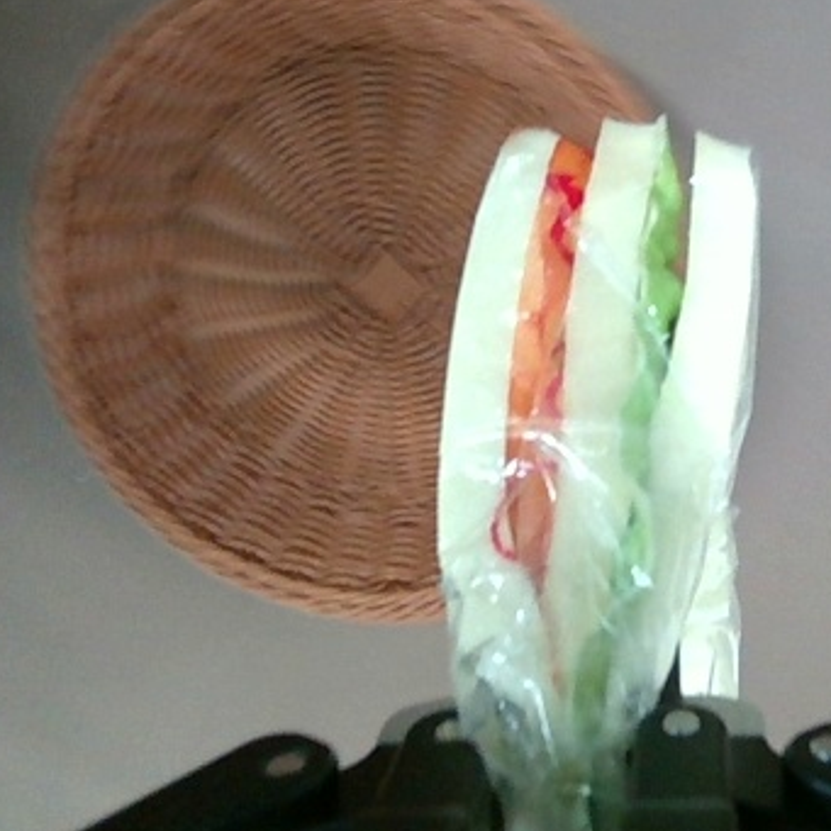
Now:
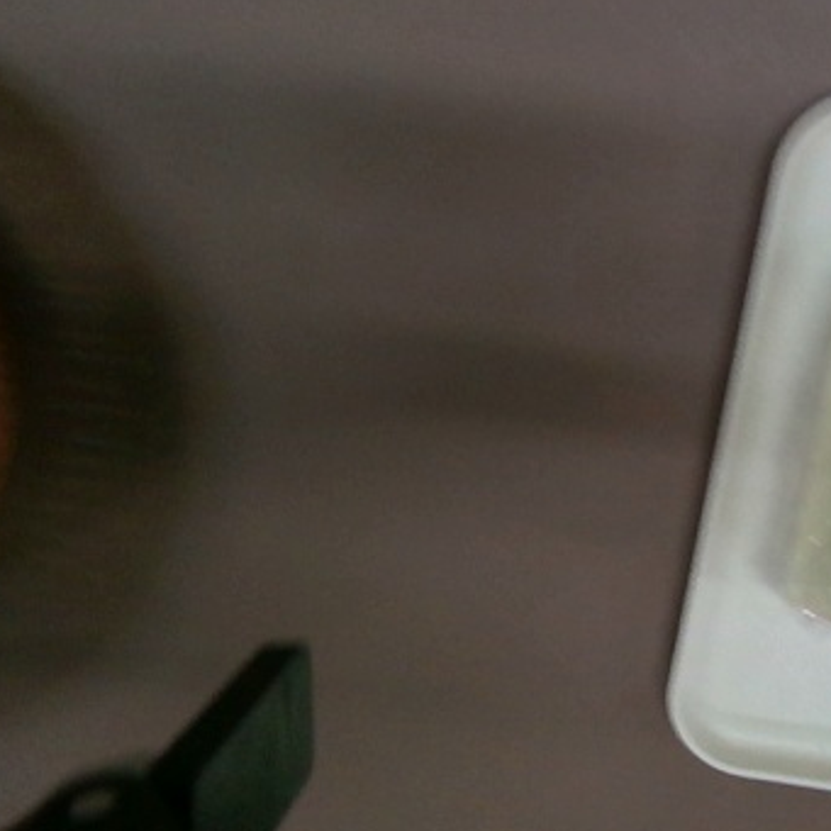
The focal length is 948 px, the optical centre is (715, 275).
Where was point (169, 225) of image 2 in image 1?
[819, 333]
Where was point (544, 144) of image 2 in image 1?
out of view
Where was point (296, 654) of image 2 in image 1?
on the gripper
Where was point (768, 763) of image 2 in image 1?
out of view
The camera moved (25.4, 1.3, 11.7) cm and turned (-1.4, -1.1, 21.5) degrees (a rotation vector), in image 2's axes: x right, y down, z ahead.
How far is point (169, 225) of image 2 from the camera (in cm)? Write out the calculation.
Same point in image 1: (819, 333)
Lens distortion: small
Without the rotation = (819, 333) rotated by (1.4, 1.1, -21.5) degrees = (847, 265)
Parallax in x = 847 − 169 = 678 px
Pixels from centre = 847 − 715 = 132 px
Depth = (focal length × move right − pixels from centre × move ahead) / parallax = (948 × 25.4 − 132 × 11.7) / 678 = (24079.2 − 1544.4) / 678 = 22534.8 / 678 = 33.2 cm
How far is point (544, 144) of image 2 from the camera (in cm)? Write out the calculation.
Same point in image 1: out of view, so can't triangulate
Depth by eye ≈ 32.7 cm
